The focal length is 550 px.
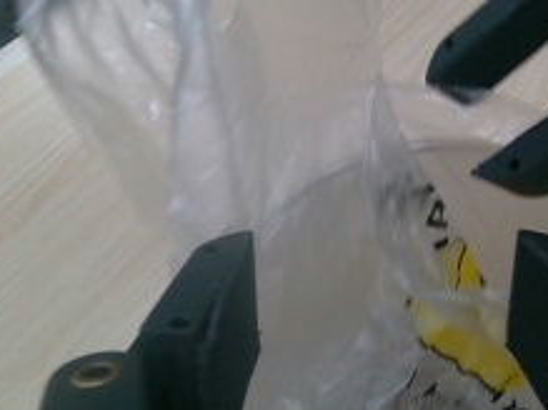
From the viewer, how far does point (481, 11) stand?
0.150 m

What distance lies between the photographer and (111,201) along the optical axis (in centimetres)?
35.1

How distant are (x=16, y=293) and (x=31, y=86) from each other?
0.484 ft

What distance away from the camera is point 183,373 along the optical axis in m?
0.071

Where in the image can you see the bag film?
(304,128)

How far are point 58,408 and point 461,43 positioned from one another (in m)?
0.137

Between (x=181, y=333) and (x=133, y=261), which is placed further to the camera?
(x=133, y=261)

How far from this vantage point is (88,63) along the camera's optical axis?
36.9 centimetres

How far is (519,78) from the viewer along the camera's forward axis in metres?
0.387

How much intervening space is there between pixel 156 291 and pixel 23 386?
84 millimetres

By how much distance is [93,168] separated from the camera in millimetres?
361

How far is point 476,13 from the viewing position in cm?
15.2

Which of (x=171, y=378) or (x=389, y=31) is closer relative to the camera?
(x=171, y=378)

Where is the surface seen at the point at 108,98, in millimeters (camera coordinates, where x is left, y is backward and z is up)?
(106, -373, 69)

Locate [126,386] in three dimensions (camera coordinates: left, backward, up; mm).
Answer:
(17, -65, -21)

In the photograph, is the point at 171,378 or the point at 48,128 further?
the point at 48,128

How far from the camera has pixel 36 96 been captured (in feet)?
1.273

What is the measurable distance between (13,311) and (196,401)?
28.7 cm
